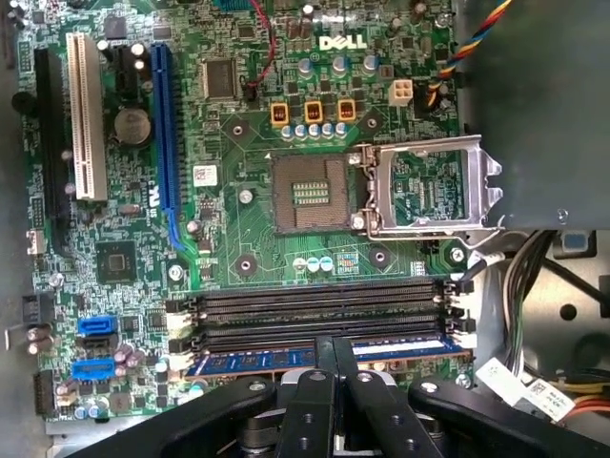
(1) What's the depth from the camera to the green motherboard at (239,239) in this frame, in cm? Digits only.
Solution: 21.0
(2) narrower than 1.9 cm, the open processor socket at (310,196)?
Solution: Nope.
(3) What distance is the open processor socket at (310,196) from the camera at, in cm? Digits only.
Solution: 21.1
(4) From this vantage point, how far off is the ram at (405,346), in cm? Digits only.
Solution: 19.3
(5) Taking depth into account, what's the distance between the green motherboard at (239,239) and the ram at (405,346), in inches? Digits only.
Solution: 4.1
